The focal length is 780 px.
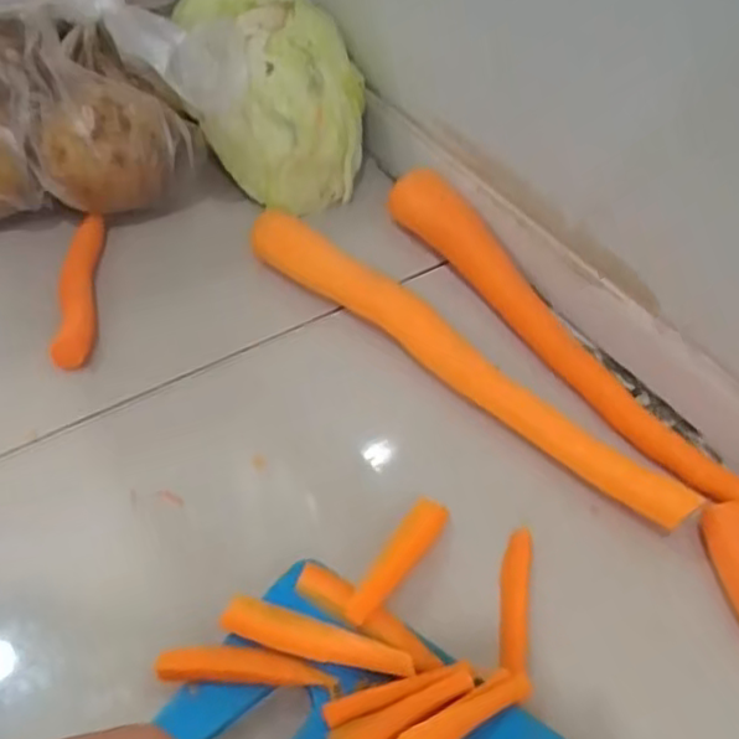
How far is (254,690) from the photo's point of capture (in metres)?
0.208

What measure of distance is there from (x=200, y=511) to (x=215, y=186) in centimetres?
16.6

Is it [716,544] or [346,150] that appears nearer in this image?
[716,544]

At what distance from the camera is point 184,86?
290 millimetres

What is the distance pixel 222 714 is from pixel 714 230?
20.3 cm

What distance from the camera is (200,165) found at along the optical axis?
0.351 metres

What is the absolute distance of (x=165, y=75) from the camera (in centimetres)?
28.8

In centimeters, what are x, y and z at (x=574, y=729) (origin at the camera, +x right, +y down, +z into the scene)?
(5.6, 9.8, 21.1)

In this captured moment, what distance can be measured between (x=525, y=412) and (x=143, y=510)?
13.4cm

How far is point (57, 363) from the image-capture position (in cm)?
28.8

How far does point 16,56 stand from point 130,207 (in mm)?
77

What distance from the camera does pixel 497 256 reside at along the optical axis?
0.985 feet

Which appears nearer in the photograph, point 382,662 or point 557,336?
point 382,662

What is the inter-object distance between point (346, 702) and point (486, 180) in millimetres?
211

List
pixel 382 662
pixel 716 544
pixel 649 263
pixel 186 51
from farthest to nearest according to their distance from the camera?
pixel 186 51
pixel 649 263
pixel 716 544
pixel 382 662

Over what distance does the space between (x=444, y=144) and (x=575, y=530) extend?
17.3cm

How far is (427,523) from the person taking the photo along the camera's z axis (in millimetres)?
244

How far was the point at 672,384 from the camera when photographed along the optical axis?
0.278 m

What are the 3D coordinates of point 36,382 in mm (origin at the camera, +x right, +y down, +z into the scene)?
(-121, 5, 283)

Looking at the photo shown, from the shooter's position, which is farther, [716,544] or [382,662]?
[716,544]

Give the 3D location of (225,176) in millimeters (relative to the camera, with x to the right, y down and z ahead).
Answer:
(-67, -90, 362)

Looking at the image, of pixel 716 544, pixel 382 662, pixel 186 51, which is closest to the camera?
pixel 382 662

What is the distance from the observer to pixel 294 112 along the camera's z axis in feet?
1.084
